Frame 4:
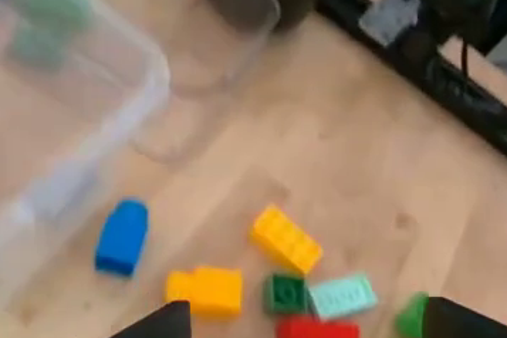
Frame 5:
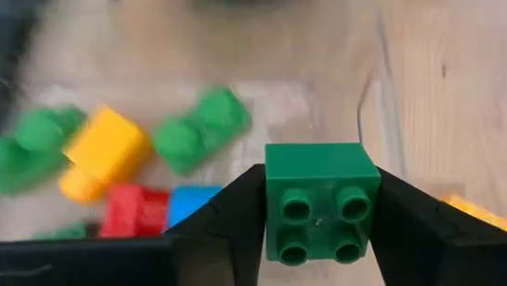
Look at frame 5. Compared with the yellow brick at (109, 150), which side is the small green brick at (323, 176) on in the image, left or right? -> right
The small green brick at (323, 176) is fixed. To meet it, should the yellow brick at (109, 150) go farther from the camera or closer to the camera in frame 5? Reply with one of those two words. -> closer
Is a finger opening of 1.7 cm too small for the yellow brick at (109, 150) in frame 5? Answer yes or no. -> yes
